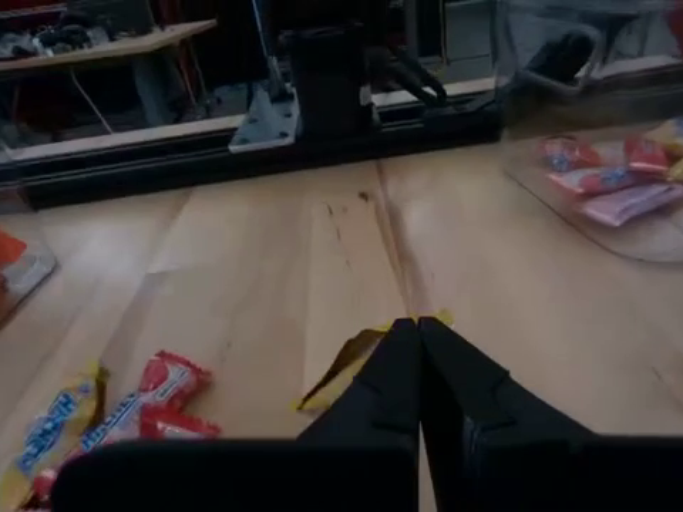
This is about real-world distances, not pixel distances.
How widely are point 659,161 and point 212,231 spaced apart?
10.39 inches

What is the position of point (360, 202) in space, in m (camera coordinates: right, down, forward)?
(0.012, -0.034, 0.293)

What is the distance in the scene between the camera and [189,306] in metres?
0.228

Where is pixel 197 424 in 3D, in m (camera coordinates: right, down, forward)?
(-0.050, 0.058, 0.161)

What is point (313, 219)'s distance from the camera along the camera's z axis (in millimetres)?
284

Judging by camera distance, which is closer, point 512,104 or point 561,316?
point 561,316

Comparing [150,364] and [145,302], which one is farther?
[145,302]

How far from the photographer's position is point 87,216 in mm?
341

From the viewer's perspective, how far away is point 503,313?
188 mm

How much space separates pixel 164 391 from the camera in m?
0.169

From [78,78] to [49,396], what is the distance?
2.676 metres

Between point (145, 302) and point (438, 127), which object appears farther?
point (438, 127)

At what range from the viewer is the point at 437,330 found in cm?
9.5

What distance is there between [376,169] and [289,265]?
12.3 centimetres

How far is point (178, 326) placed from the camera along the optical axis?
0.710 feet

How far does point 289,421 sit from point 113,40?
2.490 meters

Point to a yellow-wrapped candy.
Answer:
(346, 366)

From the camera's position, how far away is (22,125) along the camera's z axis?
9.868ft
